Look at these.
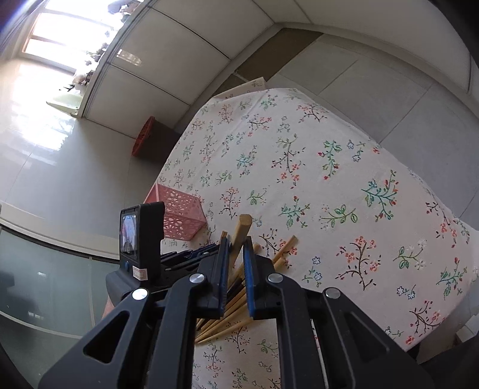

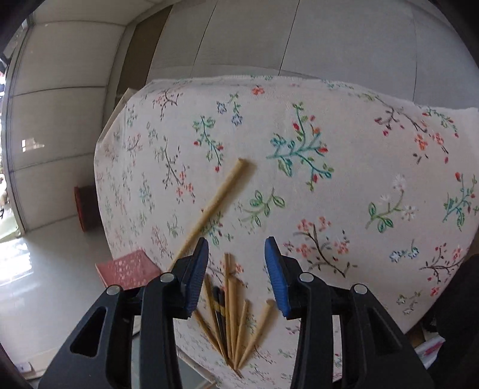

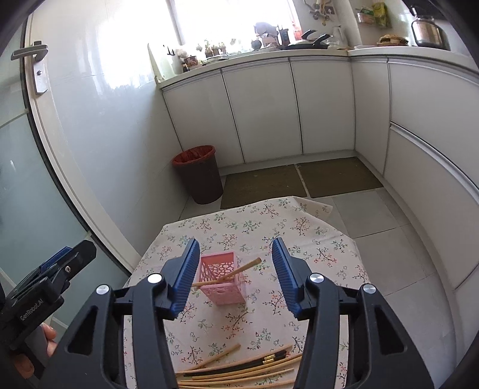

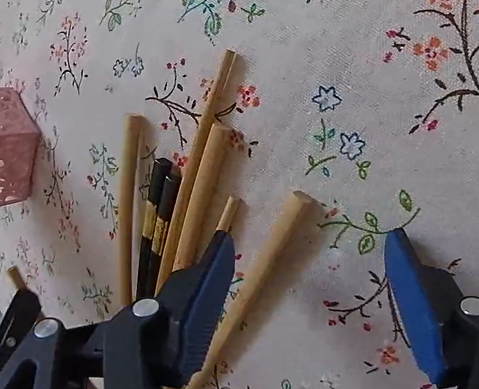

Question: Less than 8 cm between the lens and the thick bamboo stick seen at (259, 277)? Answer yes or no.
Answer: no

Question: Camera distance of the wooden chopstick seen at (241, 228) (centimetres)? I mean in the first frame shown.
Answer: The wooden chopstick seen at (241, 228) sits about 11.0 cm away.

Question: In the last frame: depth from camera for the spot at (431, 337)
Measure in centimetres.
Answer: 7.0 cm or so.

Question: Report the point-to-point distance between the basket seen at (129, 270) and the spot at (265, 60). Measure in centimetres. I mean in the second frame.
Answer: Around 52.6 cm, point to point.

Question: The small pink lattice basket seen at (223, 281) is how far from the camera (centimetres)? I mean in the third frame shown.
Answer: I'd say 31.5 cm.

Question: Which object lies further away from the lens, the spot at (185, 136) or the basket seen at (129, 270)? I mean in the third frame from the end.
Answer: The basket seen at (129, 270) is further.

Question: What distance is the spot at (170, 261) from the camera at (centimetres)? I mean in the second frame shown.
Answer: It's about 25.2 cm away.

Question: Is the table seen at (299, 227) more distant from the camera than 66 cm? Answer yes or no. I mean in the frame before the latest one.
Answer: no

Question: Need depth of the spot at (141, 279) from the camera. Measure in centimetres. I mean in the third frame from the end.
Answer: Approximately 25.2 cm.

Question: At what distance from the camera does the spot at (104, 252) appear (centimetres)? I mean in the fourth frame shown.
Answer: I'd say 21.1 cm.

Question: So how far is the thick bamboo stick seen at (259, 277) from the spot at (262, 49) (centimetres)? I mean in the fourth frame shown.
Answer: Around 9.2 cm.

